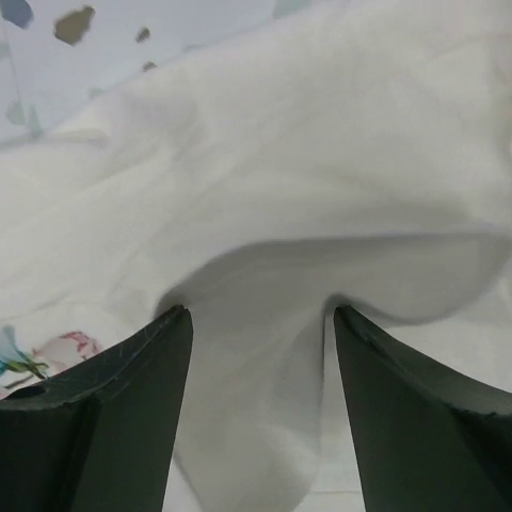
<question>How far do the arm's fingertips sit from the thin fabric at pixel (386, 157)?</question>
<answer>8 cm</answer>
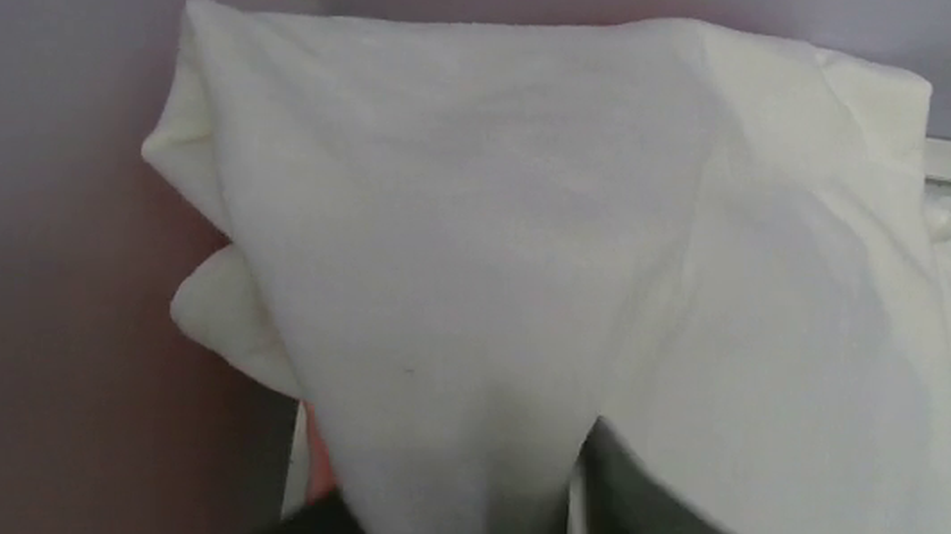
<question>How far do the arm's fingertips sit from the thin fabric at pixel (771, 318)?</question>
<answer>11 cm</answer>
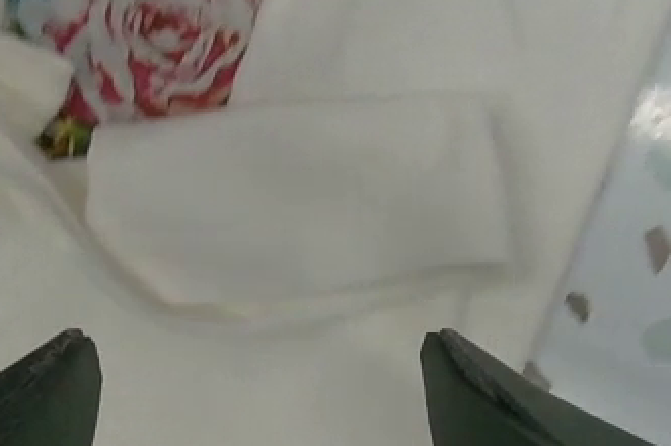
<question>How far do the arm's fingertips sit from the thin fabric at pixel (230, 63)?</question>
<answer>12 cm</answer>
